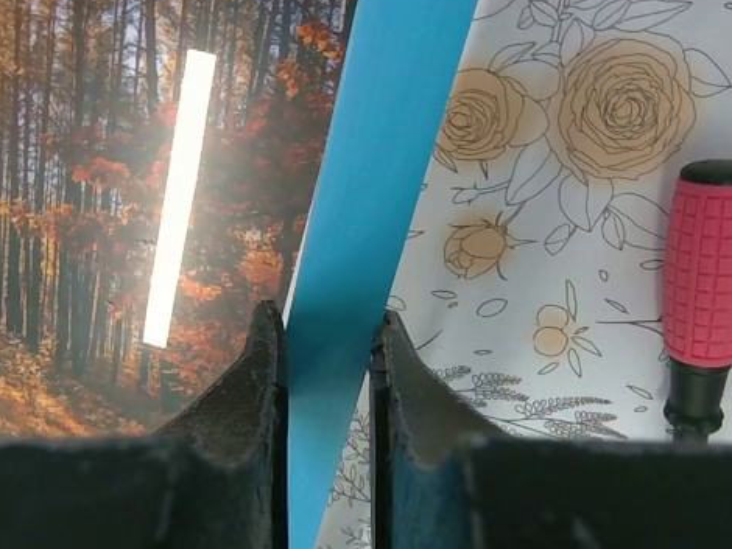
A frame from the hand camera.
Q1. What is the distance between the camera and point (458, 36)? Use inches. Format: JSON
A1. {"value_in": 4.3}

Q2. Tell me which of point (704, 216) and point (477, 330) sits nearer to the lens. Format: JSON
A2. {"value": "point (704, 216)"}

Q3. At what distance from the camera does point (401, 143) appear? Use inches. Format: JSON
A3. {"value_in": 4.6}

